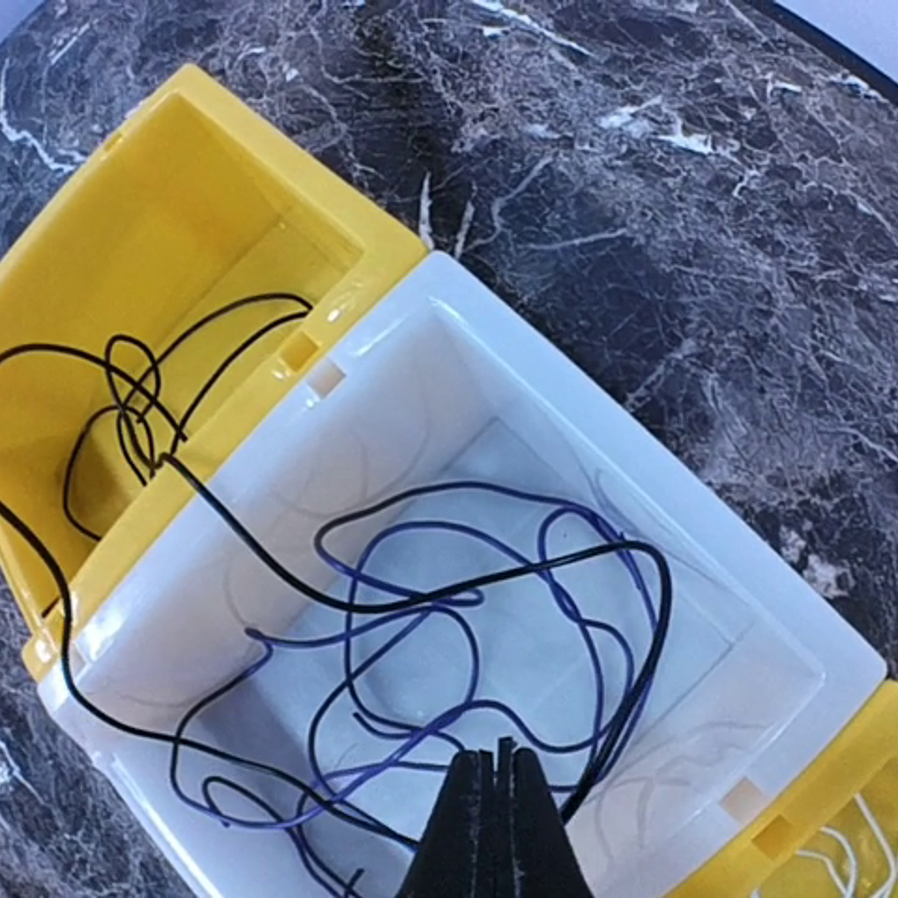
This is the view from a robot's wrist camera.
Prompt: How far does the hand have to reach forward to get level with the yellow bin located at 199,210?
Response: 15.0 cm

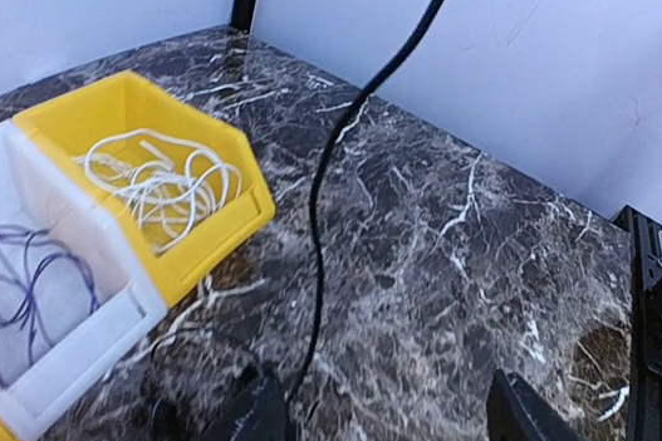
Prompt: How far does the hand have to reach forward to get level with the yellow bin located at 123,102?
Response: 26.4 cm

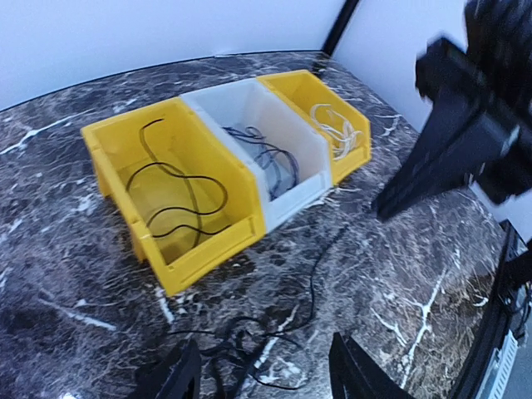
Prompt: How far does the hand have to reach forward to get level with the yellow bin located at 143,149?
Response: 25.3 cm

